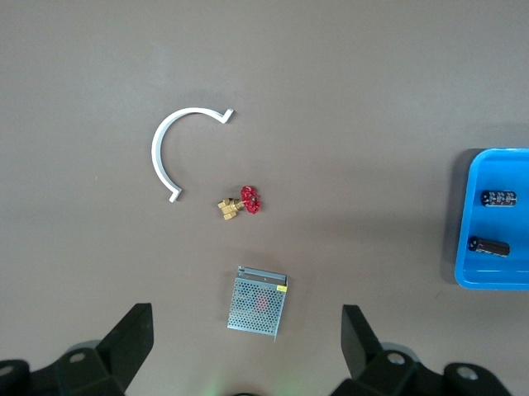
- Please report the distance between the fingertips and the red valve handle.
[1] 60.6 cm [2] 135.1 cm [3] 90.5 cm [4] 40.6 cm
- 4
